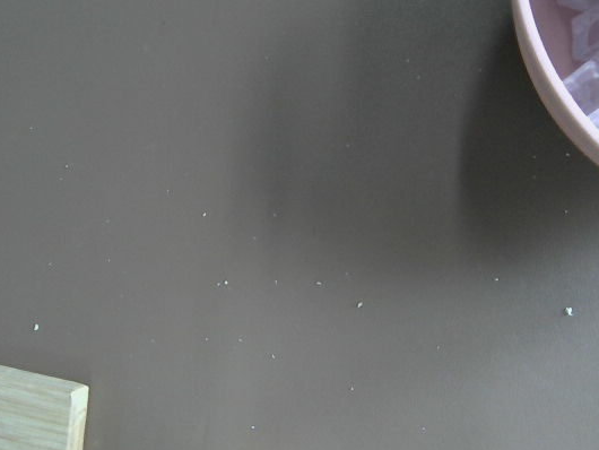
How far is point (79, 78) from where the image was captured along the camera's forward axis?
12.19 inches

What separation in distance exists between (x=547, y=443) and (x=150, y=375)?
0.686 ft

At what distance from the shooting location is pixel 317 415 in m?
0.280

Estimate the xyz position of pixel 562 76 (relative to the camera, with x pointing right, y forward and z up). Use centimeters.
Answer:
(11.9, 23.8, 6.8)

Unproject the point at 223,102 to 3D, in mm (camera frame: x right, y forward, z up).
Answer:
(-43, 292, 69)

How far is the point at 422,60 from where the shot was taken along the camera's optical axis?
0.888ft

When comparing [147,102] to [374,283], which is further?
[147,102]

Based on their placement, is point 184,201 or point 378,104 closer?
point 378,104

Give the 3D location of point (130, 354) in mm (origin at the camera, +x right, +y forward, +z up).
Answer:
(-98, 302, -75)

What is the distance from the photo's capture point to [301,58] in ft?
0.929

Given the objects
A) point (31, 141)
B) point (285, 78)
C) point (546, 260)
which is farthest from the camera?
point (31, 141)

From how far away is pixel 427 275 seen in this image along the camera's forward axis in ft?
0.886

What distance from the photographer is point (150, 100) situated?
30.0 centimetres

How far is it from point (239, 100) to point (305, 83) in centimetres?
3.9

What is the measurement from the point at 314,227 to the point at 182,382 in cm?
11.5

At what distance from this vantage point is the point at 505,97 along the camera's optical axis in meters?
0.263

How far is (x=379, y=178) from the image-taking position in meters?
0.275

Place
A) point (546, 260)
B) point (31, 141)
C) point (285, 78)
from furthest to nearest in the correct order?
1. point (31, 141)
2. point (285, 78)
3. point (546, 260)

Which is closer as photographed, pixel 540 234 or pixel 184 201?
pixel 540 234

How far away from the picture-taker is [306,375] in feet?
0.924

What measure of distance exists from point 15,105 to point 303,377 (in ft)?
0.788

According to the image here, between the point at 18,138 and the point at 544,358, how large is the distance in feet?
1.054

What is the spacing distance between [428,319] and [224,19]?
7.80 inches
